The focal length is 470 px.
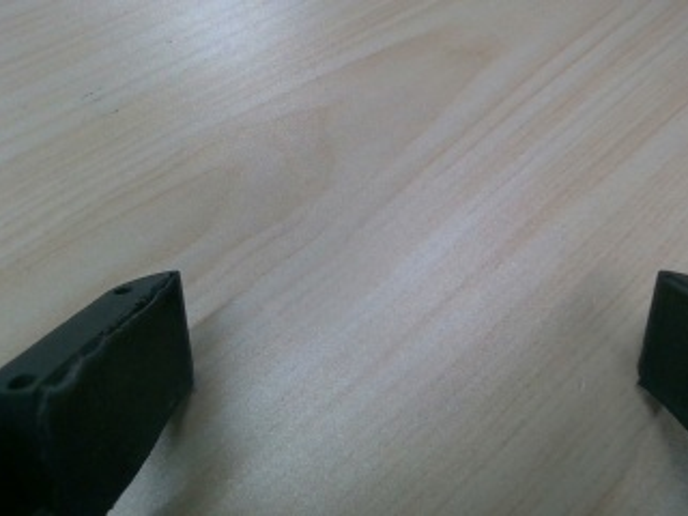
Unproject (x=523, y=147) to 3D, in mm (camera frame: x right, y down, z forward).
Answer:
(49, -30, 125)

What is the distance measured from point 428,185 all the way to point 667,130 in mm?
71

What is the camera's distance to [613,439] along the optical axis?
0.300 feet

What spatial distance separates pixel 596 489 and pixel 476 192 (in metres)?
0.07

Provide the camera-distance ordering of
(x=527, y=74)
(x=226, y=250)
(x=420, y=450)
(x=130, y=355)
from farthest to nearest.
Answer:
1. (x=527, y=74)
2. (x=226, y=250)
3. (x=420, y=450)
4. (x=130, y=355)

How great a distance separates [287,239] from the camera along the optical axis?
115 millimetres

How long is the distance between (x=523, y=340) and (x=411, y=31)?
0.337ft

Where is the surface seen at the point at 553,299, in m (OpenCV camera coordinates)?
(0.048, 0.010, 0.105)

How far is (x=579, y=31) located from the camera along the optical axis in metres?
0.14

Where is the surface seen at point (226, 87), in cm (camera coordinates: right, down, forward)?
(-3.4, -5.0, 13.9)

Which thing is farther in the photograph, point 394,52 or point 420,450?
point 394,52

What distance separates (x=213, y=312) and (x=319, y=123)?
6.0cm

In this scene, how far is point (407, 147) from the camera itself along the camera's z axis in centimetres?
12.6

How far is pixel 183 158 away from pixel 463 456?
0.330 ft

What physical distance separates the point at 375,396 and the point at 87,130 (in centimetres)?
10.8

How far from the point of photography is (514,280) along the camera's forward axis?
0.11 metres

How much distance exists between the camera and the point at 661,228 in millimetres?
112

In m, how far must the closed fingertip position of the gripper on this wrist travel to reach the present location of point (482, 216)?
0.03

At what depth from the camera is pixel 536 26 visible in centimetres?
14.6

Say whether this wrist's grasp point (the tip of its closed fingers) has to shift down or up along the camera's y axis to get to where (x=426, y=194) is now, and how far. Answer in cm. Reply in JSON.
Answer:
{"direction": "up", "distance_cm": 2.4}

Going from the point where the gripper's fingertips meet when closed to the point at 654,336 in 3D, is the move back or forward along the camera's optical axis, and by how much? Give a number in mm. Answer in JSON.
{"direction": "back", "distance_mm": 32}

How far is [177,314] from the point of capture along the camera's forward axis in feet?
0.27

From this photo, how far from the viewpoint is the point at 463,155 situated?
0.12m

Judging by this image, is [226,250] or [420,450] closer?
[420,450]

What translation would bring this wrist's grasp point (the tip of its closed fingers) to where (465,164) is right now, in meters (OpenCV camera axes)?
(0.017, -0.032, 0.010)

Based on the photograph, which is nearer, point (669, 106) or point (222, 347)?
point (222, 347)

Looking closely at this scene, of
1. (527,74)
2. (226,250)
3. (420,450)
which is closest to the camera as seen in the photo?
(420,450)
